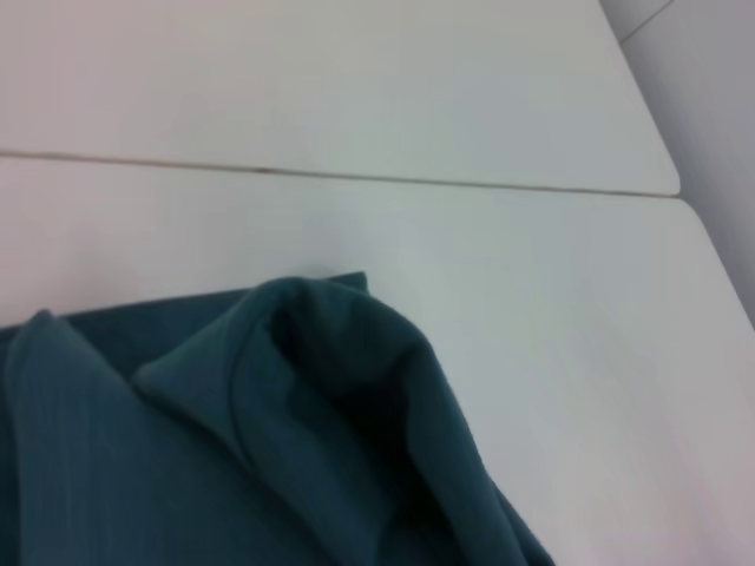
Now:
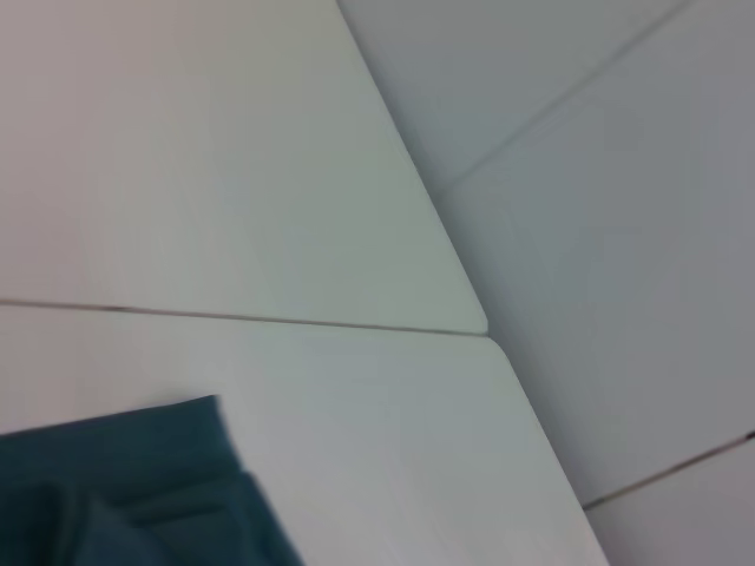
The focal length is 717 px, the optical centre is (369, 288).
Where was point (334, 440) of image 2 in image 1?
[492, 307]
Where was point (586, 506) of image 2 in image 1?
out of view
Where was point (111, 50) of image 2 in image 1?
out of view
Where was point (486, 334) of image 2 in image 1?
[678, 195]
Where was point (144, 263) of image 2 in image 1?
[285, 121]
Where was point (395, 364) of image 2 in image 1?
[565, 226]
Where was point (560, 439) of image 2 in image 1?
out of view
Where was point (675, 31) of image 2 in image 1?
out of view
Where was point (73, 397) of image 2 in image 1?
[217, 261]
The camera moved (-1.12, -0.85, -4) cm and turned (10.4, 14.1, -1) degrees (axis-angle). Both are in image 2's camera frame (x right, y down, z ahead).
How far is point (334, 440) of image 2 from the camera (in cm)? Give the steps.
Same point in image 1: (492, 307)
Lens distortion: small
With the camera's turn undone = (492, 307) rotated by (-10.4, -14.1, 1) degrees = (313, 440)
Parallax in x = 313 - 334 = -21 px
Pixels from centre = 313 - 369 = -56 px
Depth = (focal length * move right - pixels from centre * move ahead) / parallax = (717 * (-1.12) - (-56) * (-4)) / (-21) = (-803.04 - 224) / (-21) = -1027.04 / (-21) = 48.9 cm
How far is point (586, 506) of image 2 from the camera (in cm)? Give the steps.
Same point in image 1: out of view, so can't triangulate
Depth: about 74.8 cm
